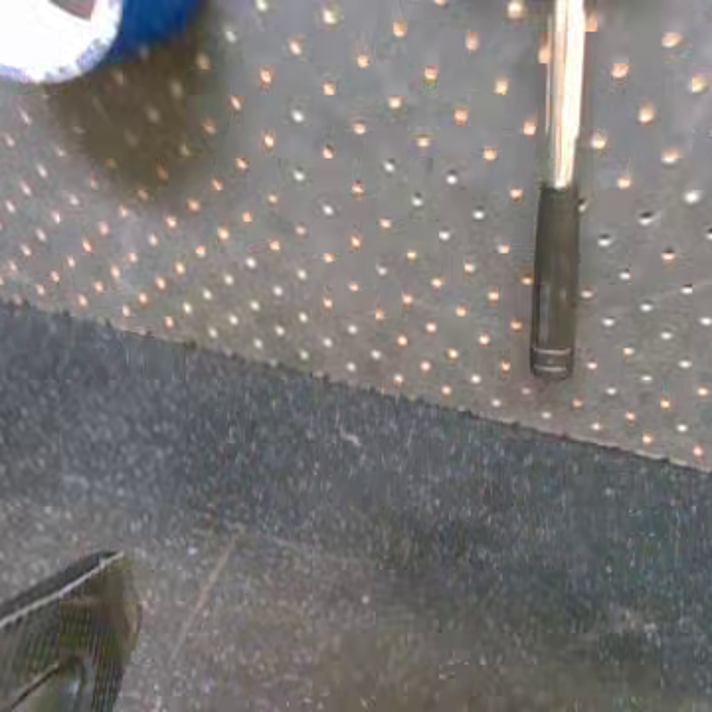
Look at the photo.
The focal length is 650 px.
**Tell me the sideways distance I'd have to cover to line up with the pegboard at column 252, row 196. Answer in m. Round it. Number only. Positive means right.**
-0.09

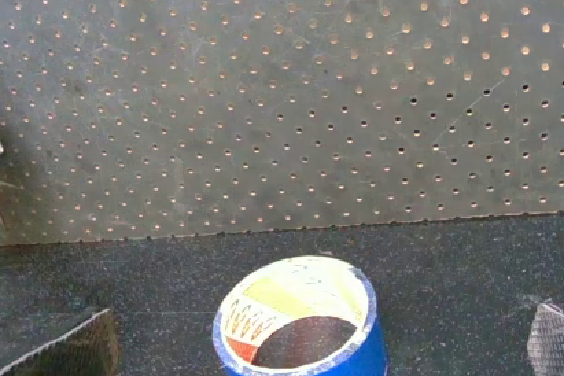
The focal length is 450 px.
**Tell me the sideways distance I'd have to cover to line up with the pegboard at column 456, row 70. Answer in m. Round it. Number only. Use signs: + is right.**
0.09

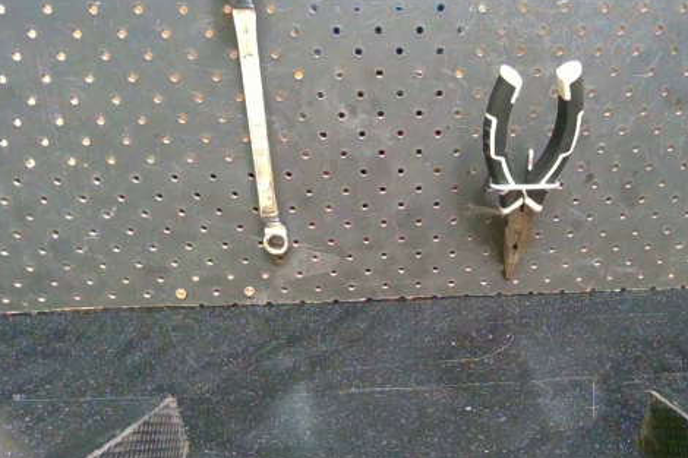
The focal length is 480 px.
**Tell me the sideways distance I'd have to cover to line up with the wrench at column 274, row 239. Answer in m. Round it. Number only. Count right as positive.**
-0.11

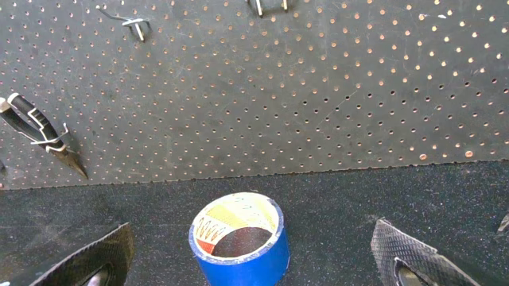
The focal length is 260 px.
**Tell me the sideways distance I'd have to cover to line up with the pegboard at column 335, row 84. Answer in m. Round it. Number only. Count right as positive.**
0.09

